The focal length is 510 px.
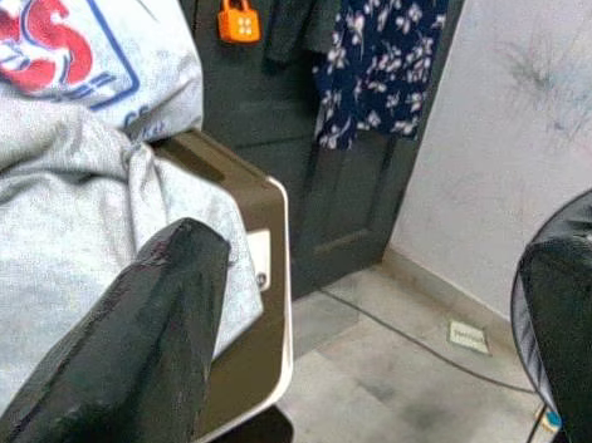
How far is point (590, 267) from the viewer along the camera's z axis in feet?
0.262

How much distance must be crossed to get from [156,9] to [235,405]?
35.2 cm

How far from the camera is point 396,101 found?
117.4 cm

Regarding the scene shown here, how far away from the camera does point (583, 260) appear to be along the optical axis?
0.083m

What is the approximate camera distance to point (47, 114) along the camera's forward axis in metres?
0.330

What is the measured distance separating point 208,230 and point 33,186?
253 mm

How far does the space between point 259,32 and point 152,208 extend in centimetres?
67.3

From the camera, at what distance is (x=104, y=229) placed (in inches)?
12.14

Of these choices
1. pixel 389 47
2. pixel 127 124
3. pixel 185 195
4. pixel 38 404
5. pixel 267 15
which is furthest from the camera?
pixel 389 47

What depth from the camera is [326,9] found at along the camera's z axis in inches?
35.05

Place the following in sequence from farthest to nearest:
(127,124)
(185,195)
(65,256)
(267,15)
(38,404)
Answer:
1. (267,15)
2. (127,124)
3. (185,195)
4. (65,256)
5. (38,404)

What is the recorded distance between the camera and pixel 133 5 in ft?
1.429

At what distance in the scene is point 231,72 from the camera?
36.11 inches

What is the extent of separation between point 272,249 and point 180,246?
344mm

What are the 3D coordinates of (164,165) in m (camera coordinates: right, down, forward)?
(-0.090, -0.038, 0.356)

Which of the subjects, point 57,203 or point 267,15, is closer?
point 57,203

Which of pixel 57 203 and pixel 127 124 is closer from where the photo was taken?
pixel 57 203

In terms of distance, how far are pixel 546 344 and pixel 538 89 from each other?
1.296 meters

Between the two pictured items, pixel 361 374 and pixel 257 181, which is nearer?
pixel 257 181

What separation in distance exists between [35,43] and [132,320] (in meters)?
0.368

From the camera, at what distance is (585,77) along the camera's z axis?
114.0 centimetres

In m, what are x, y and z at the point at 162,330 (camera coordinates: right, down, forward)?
(-0.017, 0.014, 0.068)

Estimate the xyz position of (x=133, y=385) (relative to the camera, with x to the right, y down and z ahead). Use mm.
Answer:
(-19, 20, 62)
